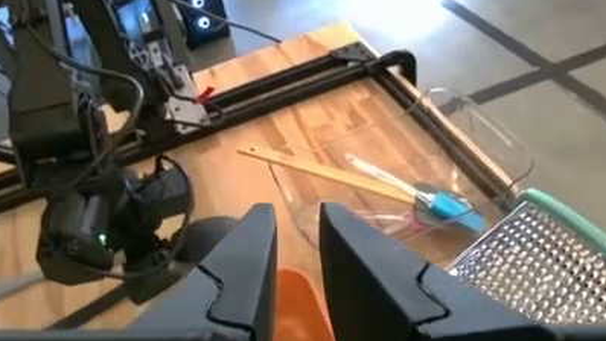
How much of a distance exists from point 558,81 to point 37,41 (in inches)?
81.44

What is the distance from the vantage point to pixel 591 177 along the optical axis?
5.565 ft

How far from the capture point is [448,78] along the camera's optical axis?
215.6 cm

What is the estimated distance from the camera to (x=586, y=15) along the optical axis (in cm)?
232.0

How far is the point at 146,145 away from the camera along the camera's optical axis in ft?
2.503

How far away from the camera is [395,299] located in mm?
68

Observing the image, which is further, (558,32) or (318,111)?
(558,32)

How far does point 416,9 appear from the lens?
2.577 m

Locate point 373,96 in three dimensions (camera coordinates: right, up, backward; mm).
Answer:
(111, 118, -793)

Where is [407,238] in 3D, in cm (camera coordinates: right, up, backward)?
(12.2, -7.9, -60.5)

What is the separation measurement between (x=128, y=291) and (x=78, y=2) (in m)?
0.339

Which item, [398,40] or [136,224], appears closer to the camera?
[136,224]

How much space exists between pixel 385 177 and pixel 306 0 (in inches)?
93.90

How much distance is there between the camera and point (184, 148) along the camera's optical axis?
772mm

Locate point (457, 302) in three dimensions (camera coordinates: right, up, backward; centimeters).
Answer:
(2.0, -1.7, -6.7)

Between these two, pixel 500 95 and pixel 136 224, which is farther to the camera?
pixel 500 95

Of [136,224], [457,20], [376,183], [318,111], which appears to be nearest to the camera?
[136,224]

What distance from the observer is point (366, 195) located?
0.657 meters

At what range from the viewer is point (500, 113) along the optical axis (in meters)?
1.960

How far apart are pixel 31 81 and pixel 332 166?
1.355 ft

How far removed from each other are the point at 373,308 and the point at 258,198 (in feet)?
1.996

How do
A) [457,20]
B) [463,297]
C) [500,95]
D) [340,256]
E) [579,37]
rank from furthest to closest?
[457,20]
[579,37]
[500,95]
[340,256]
[463,297]

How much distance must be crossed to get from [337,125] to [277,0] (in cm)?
233.2
